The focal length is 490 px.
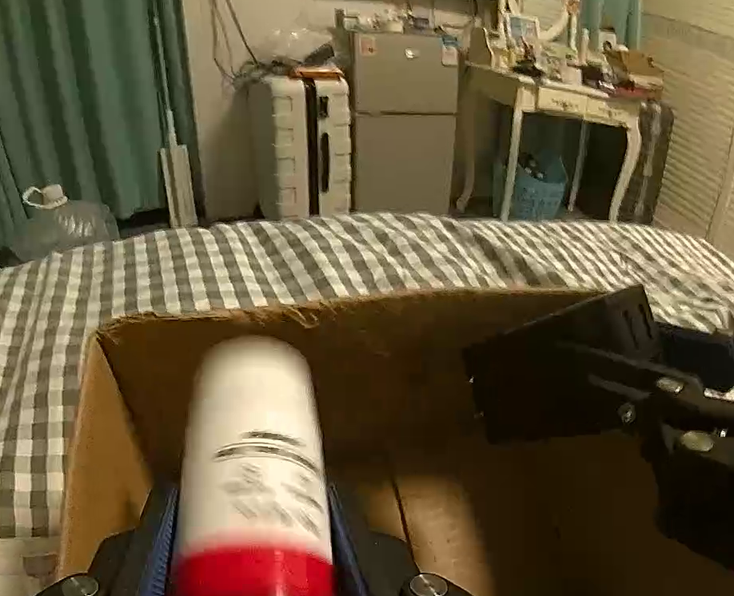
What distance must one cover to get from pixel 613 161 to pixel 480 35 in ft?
2.744

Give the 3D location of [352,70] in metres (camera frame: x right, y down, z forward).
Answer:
(-0.013, -0.763, 1.533)

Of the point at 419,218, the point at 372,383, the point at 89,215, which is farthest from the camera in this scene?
the point at 89,215

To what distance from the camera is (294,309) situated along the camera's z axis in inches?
6.55

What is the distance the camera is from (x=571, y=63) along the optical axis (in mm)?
1851

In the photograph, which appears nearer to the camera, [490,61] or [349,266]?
[349,266]

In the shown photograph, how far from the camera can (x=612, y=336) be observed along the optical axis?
0.424 ft

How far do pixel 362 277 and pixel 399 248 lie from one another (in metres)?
0.054

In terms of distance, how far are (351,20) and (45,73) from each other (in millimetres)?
1192

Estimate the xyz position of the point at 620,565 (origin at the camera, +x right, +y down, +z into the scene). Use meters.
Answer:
(0.124, 0.111, 0.179)

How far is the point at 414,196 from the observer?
1844 millimetres

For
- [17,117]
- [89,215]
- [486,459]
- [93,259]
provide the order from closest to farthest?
[486,459] < [93,259] < [89,215] < [17,117]

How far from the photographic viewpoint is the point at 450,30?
6.153 feet

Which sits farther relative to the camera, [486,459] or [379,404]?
[486,459]

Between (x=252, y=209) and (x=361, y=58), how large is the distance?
34.04 inches

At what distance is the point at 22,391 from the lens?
0.231 meters

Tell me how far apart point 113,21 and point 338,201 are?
1137 millimetres

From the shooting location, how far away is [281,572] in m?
0.076

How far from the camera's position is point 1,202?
5.303 ft

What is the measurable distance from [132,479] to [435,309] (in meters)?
0.127

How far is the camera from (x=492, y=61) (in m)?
1.766

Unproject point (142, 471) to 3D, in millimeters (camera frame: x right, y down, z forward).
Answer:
(-84, 66, 164)

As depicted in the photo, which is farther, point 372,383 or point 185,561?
point 372,383
